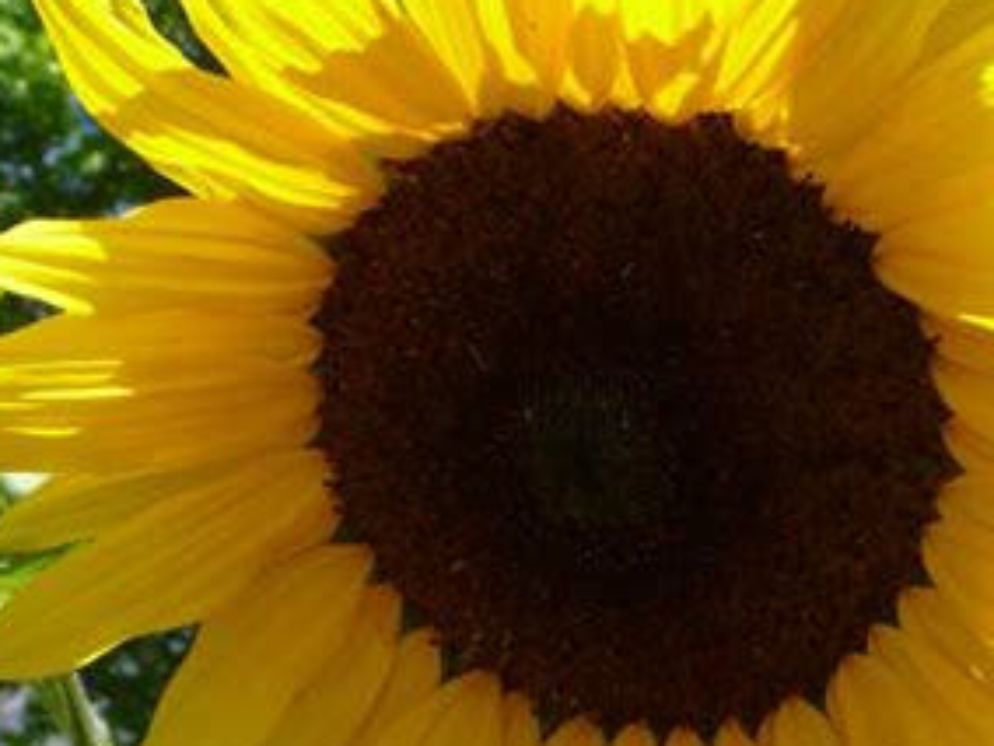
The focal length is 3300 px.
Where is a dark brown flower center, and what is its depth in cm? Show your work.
Position in the image: (631, 418)
Endpoints: (386, 194), (862, 635)
Size in the image = √((862 − 386)² + (635 − 194)²) = 649 px
Physical size ≈ 11.6 cm
Distance from the camera = focal length × physical size ÷ size in the image = 3300 × 11.6 ÷ 649 = 59.0 cm
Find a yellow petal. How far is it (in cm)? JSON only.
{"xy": [152, 260], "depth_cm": 55.6}
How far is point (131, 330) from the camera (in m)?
0.56
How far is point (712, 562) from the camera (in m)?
0.59
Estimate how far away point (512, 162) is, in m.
0.56
